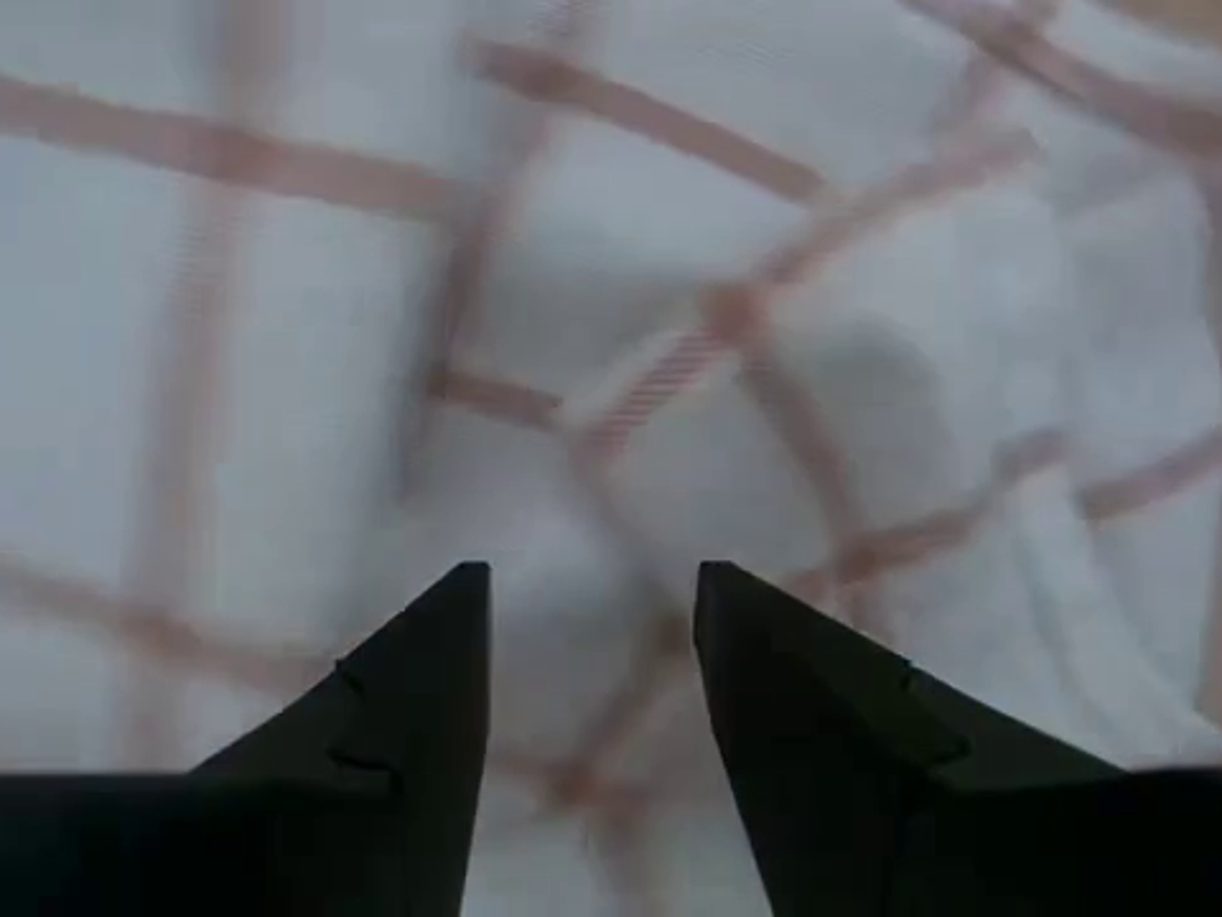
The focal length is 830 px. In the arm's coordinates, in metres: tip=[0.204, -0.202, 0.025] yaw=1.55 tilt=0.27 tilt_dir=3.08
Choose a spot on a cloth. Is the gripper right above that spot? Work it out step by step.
Cloth: at (59, 304)
Where the gripper would land: (580, 549)
Error right in the image: about -0.085 m
Error up in the image: about 0.041 m
Image right, in the arm's axes = (cos(yaw), sin(yaw)) = (cos(1.55), sin(1.55)) = (0.021, 1.000)
Image up, in the arm's axes = (-sin(yaw), cos(yaw)) = (-1.000, 0.021)
Move = error right * image right + error up * image up = -0.085 * (0.021, 1.000) + 0.041 * (-1.000, 0.021) = (-0.043, -0.084) m
Goal = tip + move = (0.204, -0.202) + (-0.043, -0.084) = (0.161, -0.286) m
Length of the move = sqrt((-0.043)^2 + (-0.084)^2) = 0.094 m
Lined up (within 0.02 m)? 0.094 >= 0.02, so no
